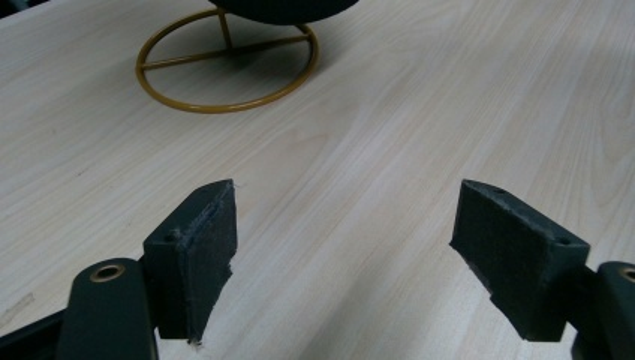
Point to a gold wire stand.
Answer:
(226, 110)

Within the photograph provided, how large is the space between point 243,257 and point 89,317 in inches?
5.11

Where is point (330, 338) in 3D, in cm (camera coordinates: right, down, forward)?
(0.6, 7.7, 15.8)

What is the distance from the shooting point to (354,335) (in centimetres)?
15.9

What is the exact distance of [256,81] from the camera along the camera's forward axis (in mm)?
272

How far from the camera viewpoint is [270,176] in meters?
0.215

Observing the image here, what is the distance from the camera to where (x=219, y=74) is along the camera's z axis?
0.915 feet

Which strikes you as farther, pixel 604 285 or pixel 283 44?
pixel 283 44

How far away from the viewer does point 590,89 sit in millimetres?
264

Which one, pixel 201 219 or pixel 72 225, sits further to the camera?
pixel 72 225

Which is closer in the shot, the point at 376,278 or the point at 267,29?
the point at 376,278

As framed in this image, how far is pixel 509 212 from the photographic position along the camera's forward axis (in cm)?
7.9

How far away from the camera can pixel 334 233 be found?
19.1cm

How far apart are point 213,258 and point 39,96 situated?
28.5cm

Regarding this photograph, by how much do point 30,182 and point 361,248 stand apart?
0.221 metres

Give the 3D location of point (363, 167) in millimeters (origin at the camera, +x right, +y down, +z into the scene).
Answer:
(30, -9, 219)

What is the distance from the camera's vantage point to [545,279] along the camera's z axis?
0.227 ft

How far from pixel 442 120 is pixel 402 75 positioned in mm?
58
